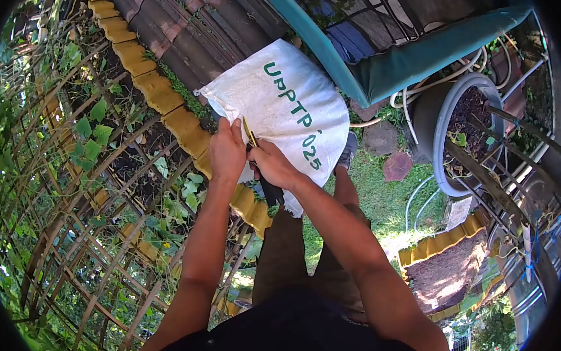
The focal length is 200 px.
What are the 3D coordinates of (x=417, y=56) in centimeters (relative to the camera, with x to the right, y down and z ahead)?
(39.5, -33.0, 38.7)

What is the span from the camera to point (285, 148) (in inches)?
20.51

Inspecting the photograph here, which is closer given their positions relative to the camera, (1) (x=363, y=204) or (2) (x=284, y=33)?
(2) (x=284, y=33)

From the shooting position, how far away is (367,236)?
1.027 feet

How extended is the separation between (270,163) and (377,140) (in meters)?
0.764

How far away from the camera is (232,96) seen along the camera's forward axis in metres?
0.388

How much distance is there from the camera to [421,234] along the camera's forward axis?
132.3cm

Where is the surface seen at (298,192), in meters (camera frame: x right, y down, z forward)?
(0.034, 0.031, 0.372)

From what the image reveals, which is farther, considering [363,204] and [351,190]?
[363,204]

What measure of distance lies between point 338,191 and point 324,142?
0.311m

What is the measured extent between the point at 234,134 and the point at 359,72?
435mm

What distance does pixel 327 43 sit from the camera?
0.345m

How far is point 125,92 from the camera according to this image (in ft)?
3.162

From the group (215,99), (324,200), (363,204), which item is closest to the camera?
(324,200)

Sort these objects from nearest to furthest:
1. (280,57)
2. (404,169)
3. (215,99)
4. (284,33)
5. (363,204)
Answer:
(215,99)
(280,57)
(284,33)
(404,169)
(363,204)

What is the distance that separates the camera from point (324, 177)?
23.83 inches

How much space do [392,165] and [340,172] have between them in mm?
340

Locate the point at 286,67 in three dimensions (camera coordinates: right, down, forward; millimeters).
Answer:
(17, -298, 495)

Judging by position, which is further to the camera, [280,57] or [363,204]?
[363,204]

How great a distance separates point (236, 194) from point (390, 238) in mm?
1256

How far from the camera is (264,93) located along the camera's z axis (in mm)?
432

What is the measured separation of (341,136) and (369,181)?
60.7 centimetres

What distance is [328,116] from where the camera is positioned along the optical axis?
572 millimetres
